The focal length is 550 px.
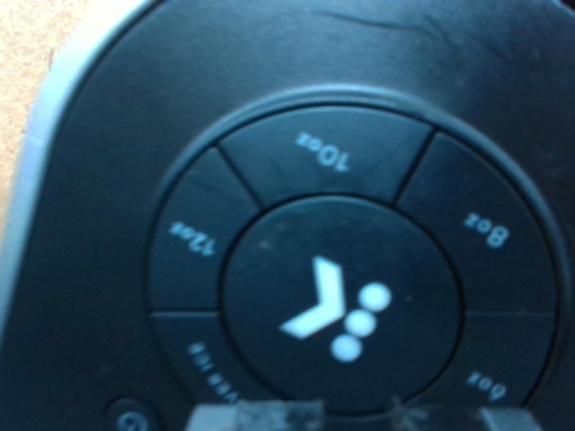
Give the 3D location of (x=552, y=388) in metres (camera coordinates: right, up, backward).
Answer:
(0.039, -0.027, -0.085)

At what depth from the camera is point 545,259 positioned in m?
0.08

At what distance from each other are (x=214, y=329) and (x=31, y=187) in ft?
0.13

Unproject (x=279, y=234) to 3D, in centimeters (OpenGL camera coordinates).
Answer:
(-0.3, -0.3, -8.7)

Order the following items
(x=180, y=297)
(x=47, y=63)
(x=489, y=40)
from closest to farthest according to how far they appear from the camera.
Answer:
(x=489, y=40)
(x=180, y=297)
(x=47, y=63)

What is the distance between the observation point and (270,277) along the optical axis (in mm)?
89

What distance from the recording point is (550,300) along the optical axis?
0.266ft

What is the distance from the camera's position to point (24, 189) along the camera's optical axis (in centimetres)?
9.6

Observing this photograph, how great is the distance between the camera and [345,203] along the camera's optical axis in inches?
3.26

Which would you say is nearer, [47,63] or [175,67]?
[175,67]

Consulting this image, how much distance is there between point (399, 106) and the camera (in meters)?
0.08

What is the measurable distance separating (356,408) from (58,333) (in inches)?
2.22

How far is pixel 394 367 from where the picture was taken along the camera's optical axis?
89 mm

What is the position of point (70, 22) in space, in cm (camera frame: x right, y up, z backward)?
(-16.7, 14.2, -40.9)

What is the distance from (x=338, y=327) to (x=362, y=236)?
0.02m

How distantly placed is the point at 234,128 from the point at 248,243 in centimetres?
1.8

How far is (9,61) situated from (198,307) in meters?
0.42

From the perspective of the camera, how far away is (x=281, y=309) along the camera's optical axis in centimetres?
9.1

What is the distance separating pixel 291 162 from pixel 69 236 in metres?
0.04

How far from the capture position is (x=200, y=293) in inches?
3.66

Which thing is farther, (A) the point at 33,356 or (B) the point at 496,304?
(A) the point at 33,356

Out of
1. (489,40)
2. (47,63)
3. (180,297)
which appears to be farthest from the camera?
(47,63)
